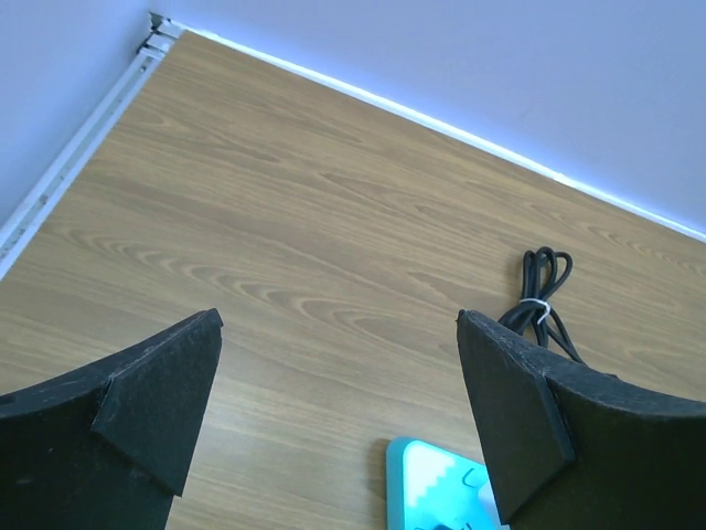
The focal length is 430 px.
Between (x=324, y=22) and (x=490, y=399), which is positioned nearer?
(x=490, y=399)

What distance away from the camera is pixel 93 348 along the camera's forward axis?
1.199 ft

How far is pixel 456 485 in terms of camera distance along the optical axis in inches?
14.03

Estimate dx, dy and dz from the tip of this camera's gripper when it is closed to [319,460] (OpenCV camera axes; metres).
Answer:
(-0.026, 0.150, 0.228)

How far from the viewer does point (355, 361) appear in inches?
16.73

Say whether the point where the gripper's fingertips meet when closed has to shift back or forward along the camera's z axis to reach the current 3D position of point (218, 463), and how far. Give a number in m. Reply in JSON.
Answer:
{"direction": "forward", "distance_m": 0.206}

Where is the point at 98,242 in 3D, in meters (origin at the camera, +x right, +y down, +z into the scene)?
(-0.243, -0.027, 0.404)

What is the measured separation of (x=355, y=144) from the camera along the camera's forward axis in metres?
0.545

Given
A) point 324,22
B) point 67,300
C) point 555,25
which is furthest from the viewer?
point 324,22

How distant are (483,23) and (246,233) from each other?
0.353 m

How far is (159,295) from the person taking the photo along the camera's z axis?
40.0 centimetres

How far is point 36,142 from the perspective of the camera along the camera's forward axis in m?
0.427

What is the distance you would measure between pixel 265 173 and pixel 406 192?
17.2 cm

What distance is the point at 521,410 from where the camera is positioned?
95 millimetres

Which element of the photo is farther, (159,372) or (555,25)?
(555,25)

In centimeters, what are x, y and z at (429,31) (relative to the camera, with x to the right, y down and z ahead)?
(8.7, -28.2, 50.4)

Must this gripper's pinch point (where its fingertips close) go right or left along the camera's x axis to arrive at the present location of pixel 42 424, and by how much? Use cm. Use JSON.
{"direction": "left", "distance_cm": 4.3}

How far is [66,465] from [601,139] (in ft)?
2.179

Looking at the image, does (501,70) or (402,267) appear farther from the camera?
(501,70)

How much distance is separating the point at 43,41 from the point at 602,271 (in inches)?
26.76

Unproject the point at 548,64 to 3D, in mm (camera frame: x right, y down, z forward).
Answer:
(227, -243, 504)

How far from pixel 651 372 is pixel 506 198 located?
278 mm

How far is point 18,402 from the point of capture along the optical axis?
73 millimetres

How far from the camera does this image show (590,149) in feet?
1.948

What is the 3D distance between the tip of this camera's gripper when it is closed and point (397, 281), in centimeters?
33.2

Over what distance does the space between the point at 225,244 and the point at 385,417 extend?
0.233 metres

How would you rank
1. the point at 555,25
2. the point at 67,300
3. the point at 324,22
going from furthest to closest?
the point at 324,22 → the point at 555,25 → the point at 67,300
